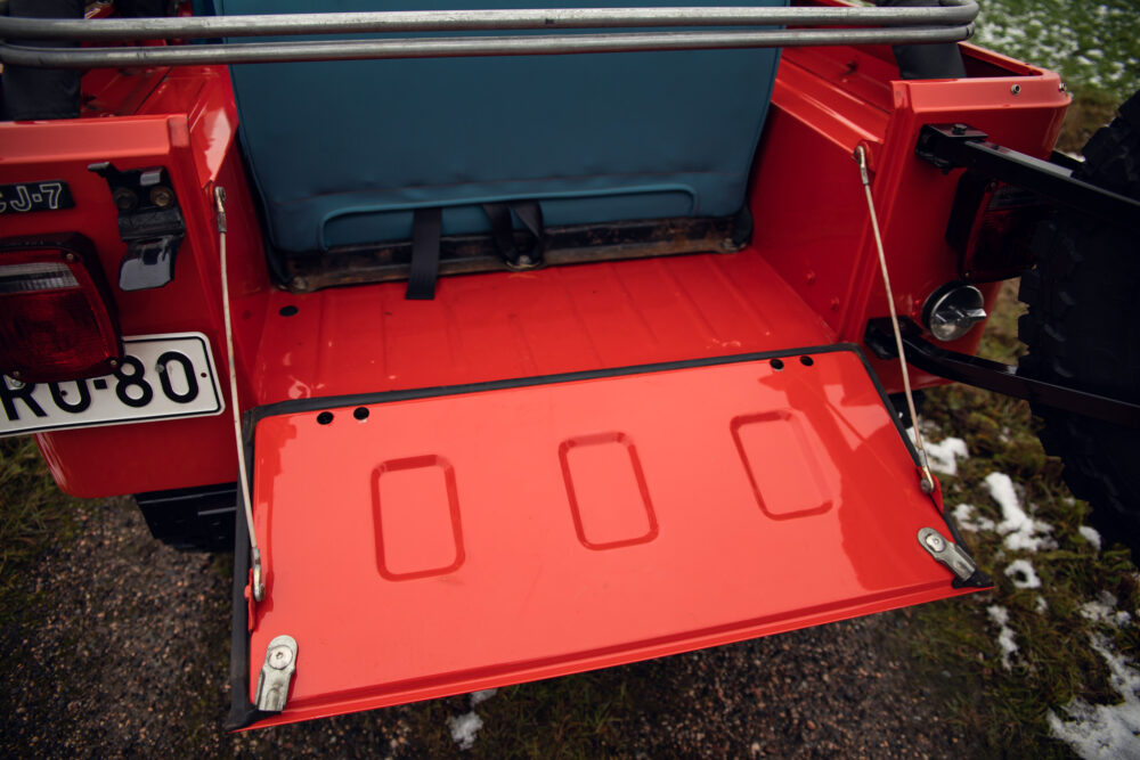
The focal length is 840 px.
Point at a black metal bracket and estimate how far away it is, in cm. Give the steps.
Location: (145, 225)
Edge pixels: (136, 169), (155, 287)
Size in pixels = sqrt((155 - 136)^2 + (287 - 169)^2) = 120 px
Actual size: about 13.4 cm
Depth = focal length * actual size / size in pixels = 840 * 13.4 / 120 = 93.8 cm
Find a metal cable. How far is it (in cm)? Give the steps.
Location: (231, 389)
Edge pixels: (218, 187), (259, 601)
Size in pixels = sqrt((259 - 218)^2 + (601 - 187)^2) = 416 px
Actual size: about 48.5 cm
Depth = focal length * actual size / size in pixels = 840 * 48.5 / 416 = 97.9 cm
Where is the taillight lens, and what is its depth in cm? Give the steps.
Location: (993, 228)
Edge pixels: (991, 282), (995, 180)
Size in pixels = sqrt((995 - 991)^2 + (282 - 180)^2) = 102 px
Actual size: about 14.2 cm
Depth = focal length * actual size / size in pixels = 840 * 14.2 / 102 = 116.9 cm
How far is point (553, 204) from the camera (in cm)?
146.1
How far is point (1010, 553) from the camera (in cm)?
167.1
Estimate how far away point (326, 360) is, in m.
1.26
